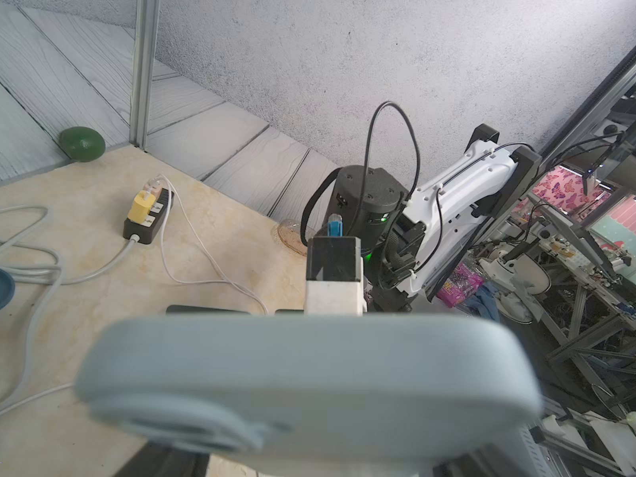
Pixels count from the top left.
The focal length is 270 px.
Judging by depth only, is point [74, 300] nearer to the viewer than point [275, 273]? Yep.
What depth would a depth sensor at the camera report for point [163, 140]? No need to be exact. About 76 centimeters.
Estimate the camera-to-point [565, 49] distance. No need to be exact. About 61 centimeters.
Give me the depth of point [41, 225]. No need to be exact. About 42 centimeters.
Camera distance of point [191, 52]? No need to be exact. About 67 centimeters.
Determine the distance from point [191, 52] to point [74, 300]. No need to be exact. About 60 centimeters.
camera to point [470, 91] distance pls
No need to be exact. About 66 centimeters.
